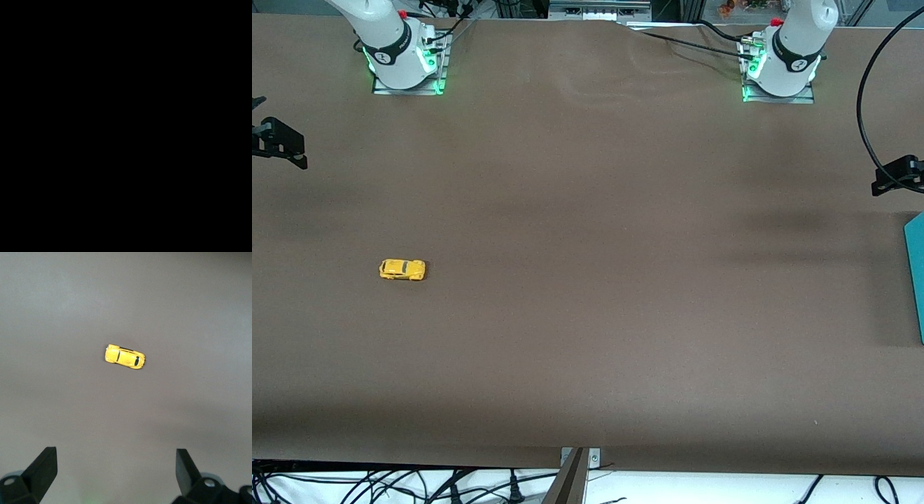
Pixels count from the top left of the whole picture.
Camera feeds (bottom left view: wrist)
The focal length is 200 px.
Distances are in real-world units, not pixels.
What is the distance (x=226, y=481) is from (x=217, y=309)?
50.9 centimetres

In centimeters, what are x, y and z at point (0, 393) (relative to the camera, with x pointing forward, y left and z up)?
(60.5, 36.9, -4.7)

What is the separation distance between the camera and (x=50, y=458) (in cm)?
14.1

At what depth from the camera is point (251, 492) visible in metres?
0.093

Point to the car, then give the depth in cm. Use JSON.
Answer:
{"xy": [125, 356], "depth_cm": 52.8}

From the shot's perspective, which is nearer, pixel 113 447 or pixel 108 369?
pixel 108 369

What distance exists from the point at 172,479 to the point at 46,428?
41.7 centimetres

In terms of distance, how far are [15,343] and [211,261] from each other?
566mm

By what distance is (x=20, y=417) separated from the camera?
614mm

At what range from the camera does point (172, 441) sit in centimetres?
59.9

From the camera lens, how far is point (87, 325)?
1.820 ft

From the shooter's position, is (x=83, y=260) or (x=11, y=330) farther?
(x=11, y=330)

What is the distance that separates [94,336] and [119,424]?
0.260 metres

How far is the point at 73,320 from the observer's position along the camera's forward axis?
1.819 feet

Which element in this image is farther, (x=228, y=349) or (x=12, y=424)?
(x=12, y=424)

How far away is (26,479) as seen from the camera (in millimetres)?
116

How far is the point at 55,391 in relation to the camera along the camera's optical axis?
59.4 centimetres

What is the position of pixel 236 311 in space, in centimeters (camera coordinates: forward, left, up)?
(52.3, -28.9, 17.6)
